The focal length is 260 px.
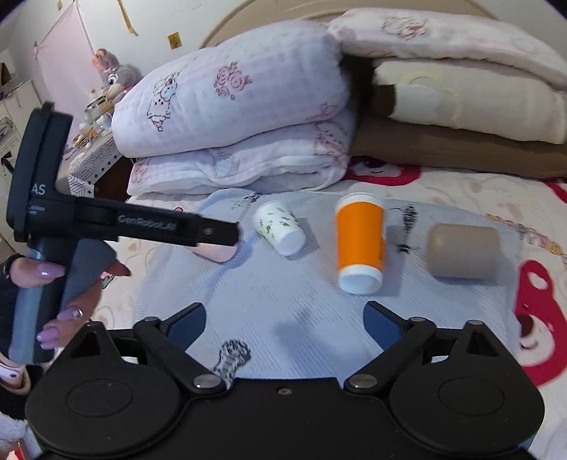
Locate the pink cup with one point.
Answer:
[221,253]

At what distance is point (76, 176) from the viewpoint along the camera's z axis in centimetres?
91.2

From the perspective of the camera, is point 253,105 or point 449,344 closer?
point 449,344

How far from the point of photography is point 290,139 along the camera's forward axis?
0.50 metres

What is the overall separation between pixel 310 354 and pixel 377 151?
17.73 inches

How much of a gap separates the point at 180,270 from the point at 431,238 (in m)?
0.44

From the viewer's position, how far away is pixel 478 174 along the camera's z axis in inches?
18.48

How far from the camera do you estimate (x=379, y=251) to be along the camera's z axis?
1.108 ft

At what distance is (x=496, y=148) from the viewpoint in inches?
16.28

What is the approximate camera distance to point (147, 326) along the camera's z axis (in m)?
0.08

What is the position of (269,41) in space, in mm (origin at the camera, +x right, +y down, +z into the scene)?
(-29, -381, 383)

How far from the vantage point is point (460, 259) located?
0.29 metres

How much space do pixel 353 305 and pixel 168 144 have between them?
544 millimetres

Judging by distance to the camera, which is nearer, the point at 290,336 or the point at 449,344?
the point at 449,344

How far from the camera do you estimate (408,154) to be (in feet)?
1.69

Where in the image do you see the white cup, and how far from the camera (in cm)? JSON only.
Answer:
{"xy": [280, 226], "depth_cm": 41.7}

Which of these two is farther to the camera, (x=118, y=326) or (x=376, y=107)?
(x=376, y=107)

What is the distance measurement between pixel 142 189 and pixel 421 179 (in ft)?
2.44

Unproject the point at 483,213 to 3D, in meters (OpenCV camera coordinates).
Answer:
(0.391, -0.063, 0.407)
